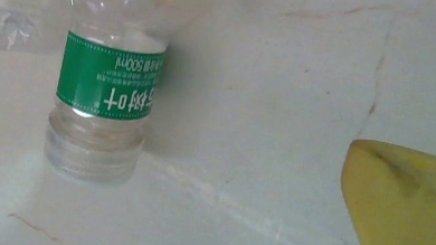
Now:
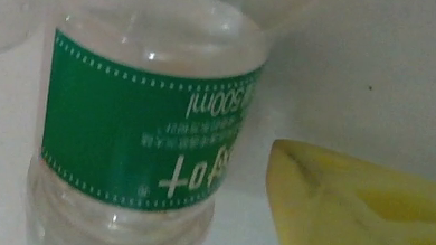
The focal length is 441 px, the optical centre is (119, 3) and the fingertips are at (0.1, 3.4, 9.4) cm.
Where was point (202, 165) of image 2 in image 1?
[124, 96]
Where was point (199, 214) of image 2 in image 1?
[128, 129]
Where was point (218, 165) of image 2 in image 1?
[134, 100]
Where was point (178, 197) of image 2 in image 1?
[113, 111]
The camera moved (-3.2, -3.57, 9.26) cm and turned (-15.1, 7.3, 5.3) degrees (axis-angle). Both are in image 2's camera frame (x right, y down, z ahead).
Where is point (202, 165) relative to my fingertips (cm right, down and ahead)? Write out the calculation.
Same point in image 1: (124, 96)
Lens distortion: small
Without the rotation = (124, 96) rotated by (15.1, -7.3, -5.3) degrees = (71, -20)
Shift in y = -20 - 165 = -185 px
Pixels from centre = -20 - 3 = -23 px
Depth = (focal length * move down - pixels from centre * move ahead) / shift = (441 * (-3.57) - (-23) * 9.26) / (-185) = (-1574.37 - (-212.98)) / (-185) = -1361.39 / (-185) = 7.4 cm
Right of the camera = (x - centre x) * depth / focal length = (202 - 119) * 7.4 / 441 = 1.4 cm
Down from the camera = (y - centre y) * depth / focal length = (165 - 3) * 7.4 / 441 = 2.7 cm
Offset = (right, down, depth) - fingertips = (1.4, 2.7, 7.4) - (0.1, 3.4, 9.4) = (1.3, -0.7, -2.0) cm
Would closing now pinch that exact spot? maybe
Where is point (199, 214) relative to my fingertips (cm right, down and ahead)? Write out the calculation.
Same point in image 1: (128, 129)
Lens distortion: small
Without the rotation = (128, 129) rotated by (15.1, -7.3, -5.3) degrees = (78, 11)
Shift in y = 11 - 214 = -203 px
Pixels from centre = 11 - 3 = 8 px
Depth = (focal length * move down - pixels from centre * move ahead) / shift = (441 * (-3.57) - 8 * 9.26) / (-203) = (-1574.37 - 74.08) / (-203) = -1648.45 / (-203) = 8.1 cm
Right of the camera = (x - centre x) * depth / focal length = (199 - 119) * 8.1 / 441 = 1.5 cm
Down from the camera = (y - centre y) * depth / focal length = (214 - 3) * 8.1 / 441 = 3.9 cm
Offset = (right, down, depth) - fingertips = (1.5, 3.9, 8.1) - (0.1, 3.4, 9.4) = (1.4, 0.5, -1.3) cm
Would closing now pinch that exact spot? yes
